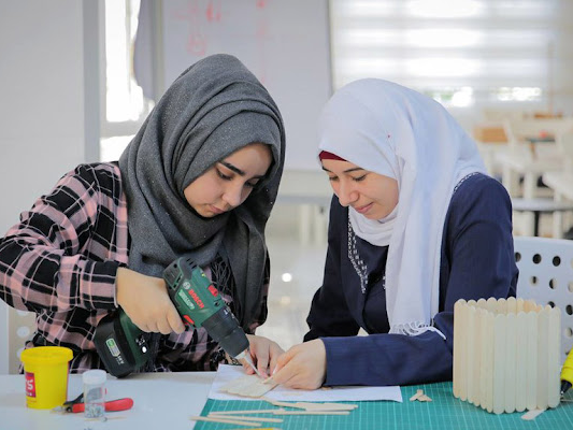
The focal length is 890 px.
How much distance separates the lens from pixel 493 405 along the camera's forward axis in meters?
1.44

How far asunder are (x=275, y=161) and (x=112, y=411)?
0.66m

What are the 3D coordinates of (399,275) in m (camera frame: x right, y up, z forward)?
(0.23, -0.13, 1.84)

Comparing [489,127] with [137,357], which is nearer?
[137,357]

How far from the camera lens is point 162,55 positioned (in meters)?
3.42

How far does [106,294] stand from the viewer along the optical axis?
5.40ft

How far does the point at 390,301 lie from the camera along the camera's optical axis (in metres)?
1.89

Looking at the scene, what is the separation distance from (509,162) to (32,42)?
4.52 m

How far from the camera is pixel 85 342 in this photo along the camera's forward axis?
1883 millimetres

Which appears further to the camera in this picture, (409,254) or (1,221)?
(1,221)

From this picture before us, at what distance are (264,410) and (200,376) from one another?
0.24 metres

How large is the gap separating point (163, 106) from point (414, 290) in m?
0.67

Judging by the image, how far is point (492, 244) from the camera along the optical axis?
67.8 inches

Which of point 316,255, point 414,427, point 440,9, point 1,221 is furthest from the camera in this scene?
point 440,9

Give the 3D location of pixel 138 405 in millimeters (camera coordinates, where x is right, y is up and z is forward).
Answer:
(-254, -327, 1529)

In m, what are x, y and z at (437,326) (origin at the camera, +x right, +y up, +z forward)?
(0.28, -0.21, 1.68)

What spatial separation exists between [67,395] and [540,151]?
5.83 metres

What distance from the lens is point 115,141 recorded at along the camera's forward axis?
2937mm

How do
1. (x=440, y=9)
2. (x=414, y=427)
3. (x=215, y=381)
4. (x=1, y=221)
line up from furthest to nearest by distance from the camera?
(x=440, y=9)
(x=1, y=221)
(x=215, y=381)
(x=414, y=427)

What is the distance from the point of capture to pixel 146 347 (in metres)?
1.68

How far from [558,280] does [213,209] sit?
90cm

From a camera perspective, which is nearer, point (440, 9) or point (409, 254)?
point (409, 254)

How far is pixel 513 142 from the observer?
22.5 ft
